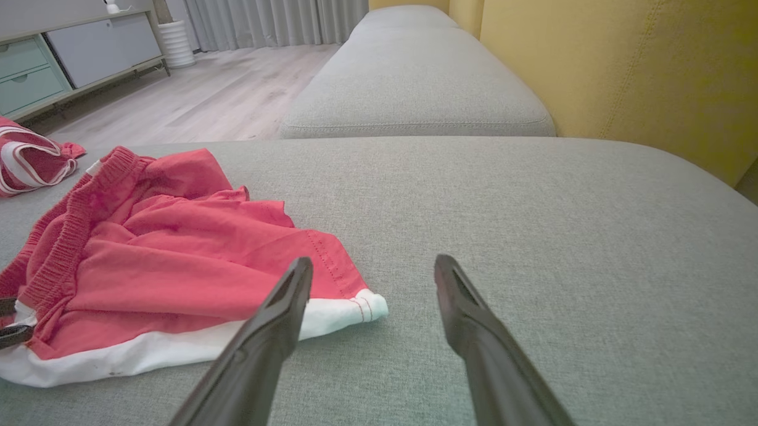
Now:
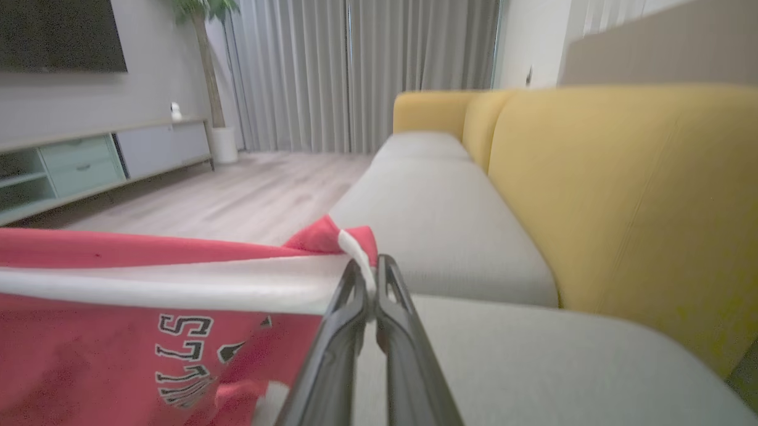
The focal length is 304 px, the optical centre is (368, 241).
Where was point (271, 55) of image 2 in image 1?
out of view
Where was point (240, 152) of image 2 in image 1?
[195, 53]
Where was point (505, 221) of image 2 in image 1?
[501, 73]
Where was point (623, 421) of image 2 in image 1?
[634, 200]
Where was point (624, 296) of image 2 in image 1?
[628, 121]
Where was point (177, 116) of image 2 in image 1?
[113, 10]
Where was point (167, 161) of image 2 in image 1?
[114, 65]
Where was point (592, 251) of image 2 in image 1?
[598, 76]
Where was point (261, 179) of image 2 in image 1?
[225, 79]
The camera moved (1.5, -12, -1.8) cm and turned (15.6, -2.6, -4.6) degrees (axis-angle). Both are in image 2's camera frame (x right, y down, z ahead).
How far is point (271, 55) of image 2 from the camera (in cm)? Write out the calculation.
Match in image 1: out of view, so can't triangulate
Depth ≈ 346.8 cm
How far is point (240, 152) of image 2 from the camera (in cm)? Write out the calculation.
Match in image 1: (195, 53)
Lens distortion: small
Corrected for the turn = (195, 53) rotated by (-15.6, 2.6, 4.6) degrees = (242, 145)
Shift in y = 145 − 152 = -7 px, too small to triangulate
Depth ≈ 396.3 cm
